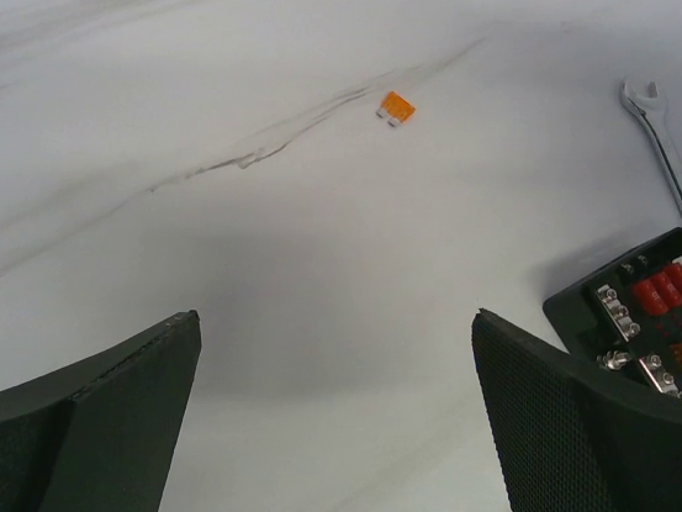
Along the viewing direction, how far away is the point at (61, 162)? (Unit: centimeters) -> 24.5
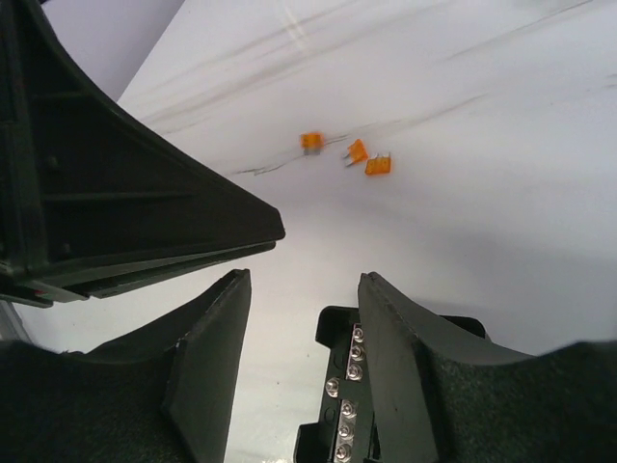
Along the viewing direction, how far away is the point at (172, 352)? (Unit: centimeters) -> 7.0
